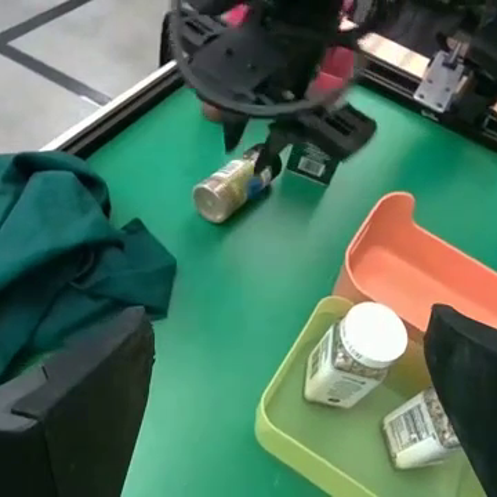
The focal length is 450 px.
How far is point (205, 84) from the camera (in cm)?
30.6
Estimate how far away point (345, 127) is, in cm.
34.4
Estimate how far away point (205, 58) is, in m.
0.311
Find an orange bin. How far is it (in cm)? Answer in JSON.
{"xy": [406, 271], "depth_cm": 49.6}
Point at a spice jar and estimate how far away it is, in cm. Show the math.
Position in the image: (363, 343)
Edges: (323, 335), (383, 380)
Size in pixels = √((383 - 323)² + (380 - 335)²) = 75 px
Physical size ≈ 5.5 cm
Depth = focal length × physical size / size in pixels = 450 × 5.5 / 75 = 33.0 cm
